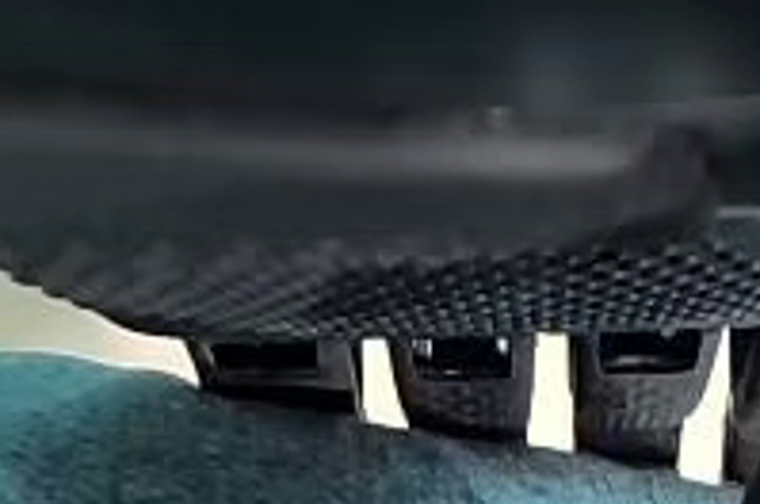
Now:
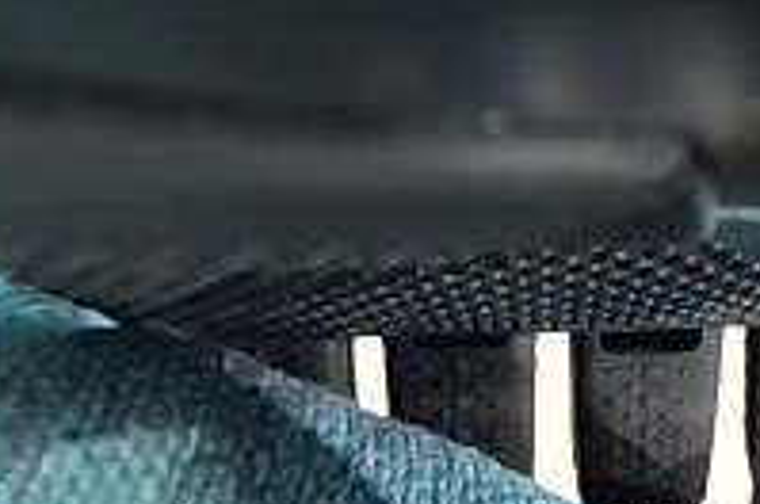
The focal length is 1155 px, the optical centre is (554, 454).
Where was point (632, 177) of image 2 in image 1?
on the gripper
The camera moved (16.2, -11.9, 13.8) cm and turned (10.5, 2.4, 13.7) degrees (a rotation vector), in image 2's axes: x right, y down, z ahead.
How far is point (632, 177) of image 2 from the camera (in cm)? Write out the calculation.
Same point in image 1: it moves with the camera, so can't triangulate
Depth ≈ 6.8 cm
